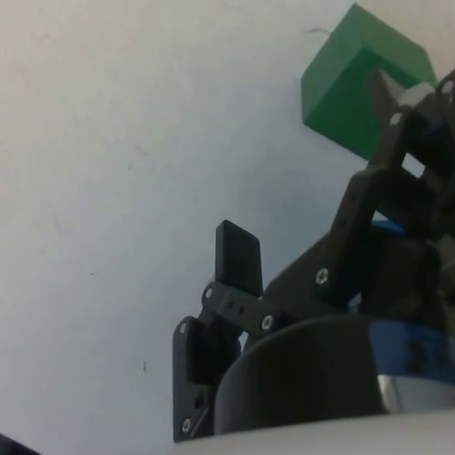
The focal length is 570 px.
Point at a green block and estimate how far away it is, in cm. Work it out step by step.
Position in the image: (354, 81)
Edge pixels: (327, 138), (400, 34)
Apparent span = √((400 - 327)² + (138 - 34)²) = 127 px
Physical span ≈ 6.6 cm
Distance = focal length · physical span / apparent span = 570 · 6.6 / 127 = 29.6 cm
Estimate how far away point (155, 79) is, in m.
0.339
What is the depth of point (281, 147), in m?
0.364
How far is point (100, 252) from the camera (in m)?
0.439
